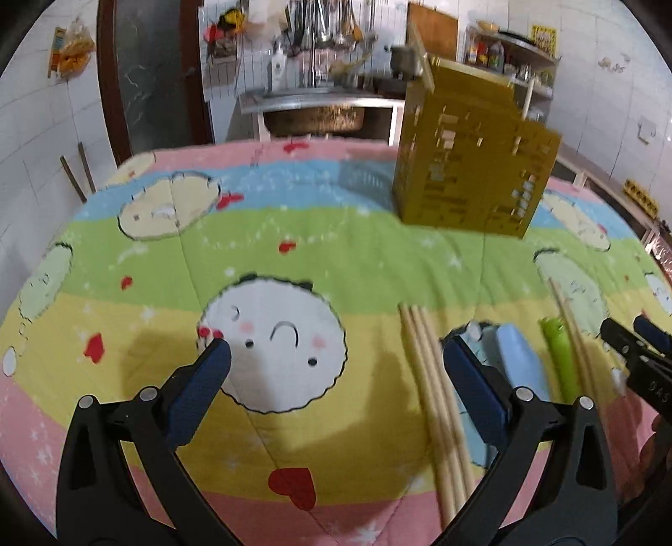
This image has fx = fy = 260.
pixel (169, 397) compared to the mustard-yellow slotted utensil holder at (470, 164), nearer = pixel (169, 397)
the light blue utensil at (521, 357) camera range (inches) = 5.1
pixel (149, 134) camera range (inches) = 42.0
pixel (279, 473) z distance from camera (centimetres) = 9.4
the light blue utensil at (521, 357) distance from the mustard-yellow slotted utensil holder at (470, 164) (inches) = 6.3
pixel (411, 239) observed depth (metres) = 0.221
